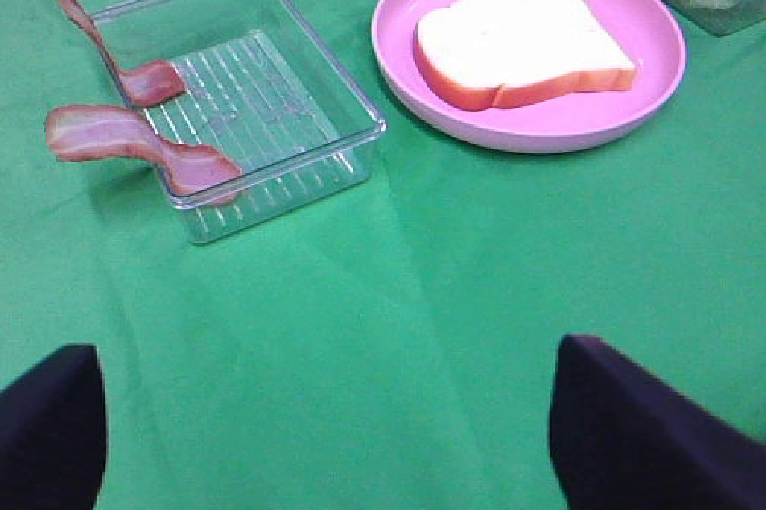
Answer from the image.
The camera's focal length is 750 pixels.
How far must the end effector move forward until its tips are level with the bread at (522,46)?

41.3 cm forward.

sideways offset the bacon at (79,131) vs gripper

It's 12.8 cm to the left.

Along the gripper's pointing direction, how far is the fingertip plane from the bacon at (79,131)?

29.2 cm forward.

